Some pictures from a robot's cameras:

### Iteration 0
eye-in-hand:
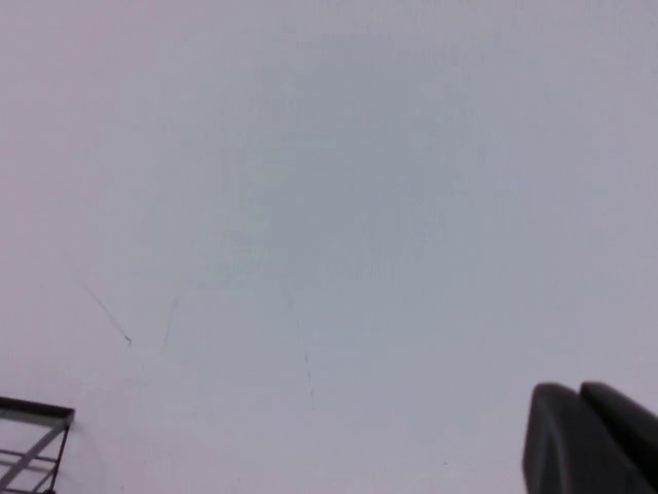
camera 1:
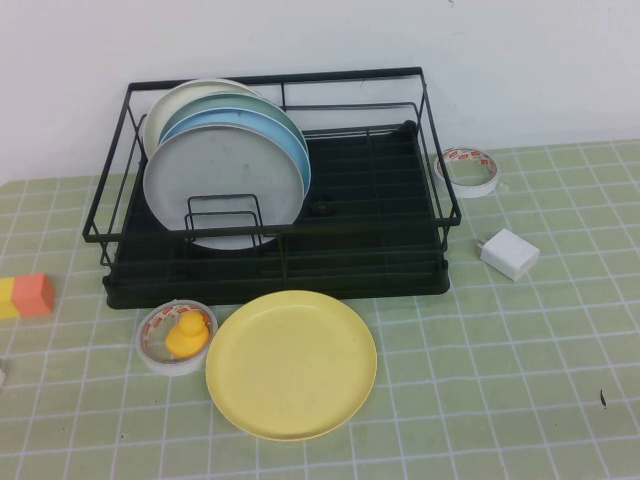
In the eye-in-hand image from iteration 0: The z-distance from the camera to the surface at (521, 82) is 23.8 inches.

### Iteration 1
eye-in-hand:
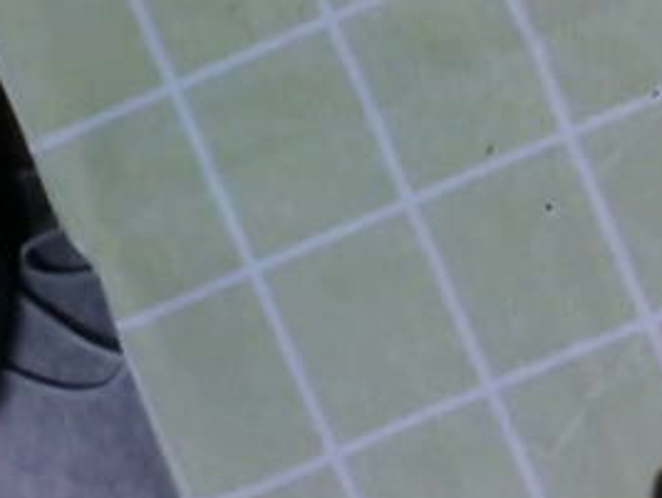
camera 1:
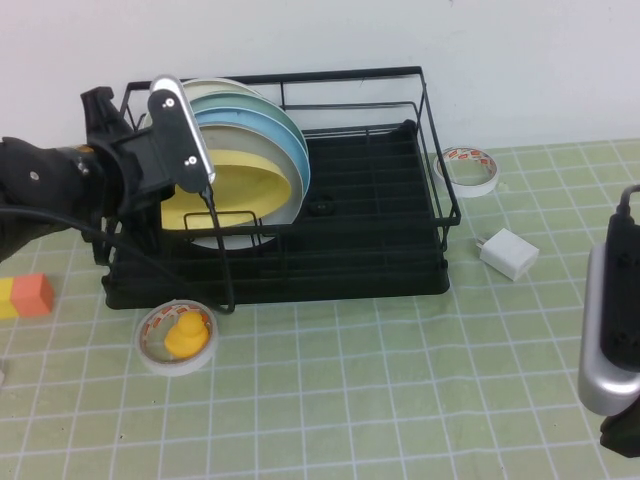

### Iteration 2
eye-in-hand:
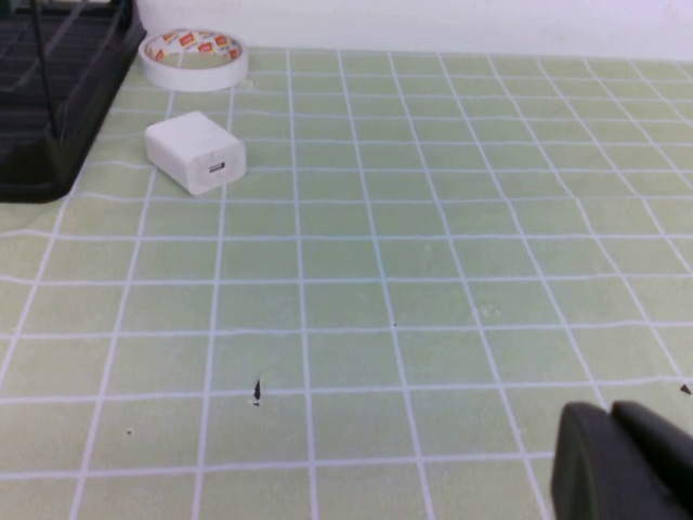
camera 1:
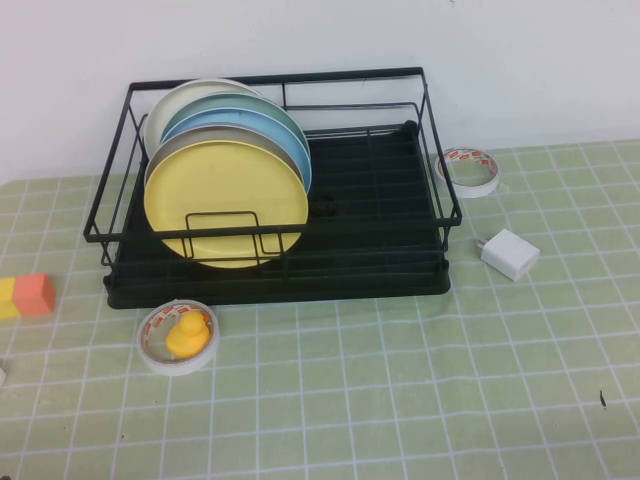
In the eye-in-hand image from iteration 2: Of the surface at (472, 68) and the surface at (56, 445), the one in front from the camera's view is the surface at (56, 445).
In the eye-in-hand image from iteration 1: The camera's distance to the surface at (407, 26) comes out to 13.9 inches.
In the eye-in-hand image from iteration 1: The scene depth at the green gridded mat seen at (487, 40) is 14.0 inches.
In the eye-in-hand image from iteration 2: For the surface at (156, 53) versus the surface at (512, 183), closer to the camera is the surface at (512, 183).
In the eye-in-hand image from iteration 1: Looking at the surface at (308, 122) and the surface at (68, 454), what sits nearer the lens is the surface at (308, 122).
